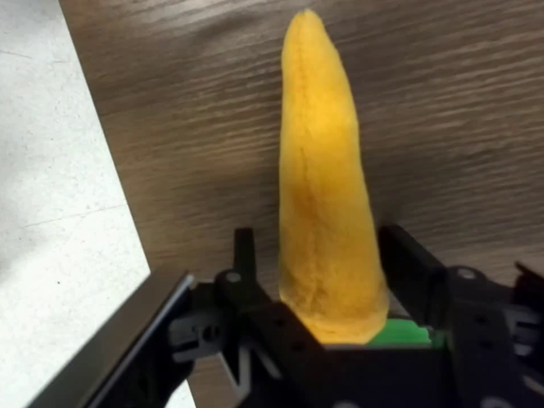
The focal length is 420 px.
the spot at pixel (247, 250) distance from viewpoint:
14.3 centimetres
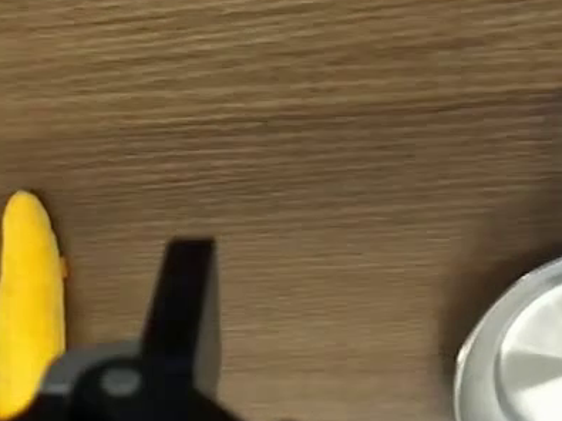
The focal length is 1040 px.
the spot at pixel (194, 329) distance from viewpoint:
12.8 centimetres
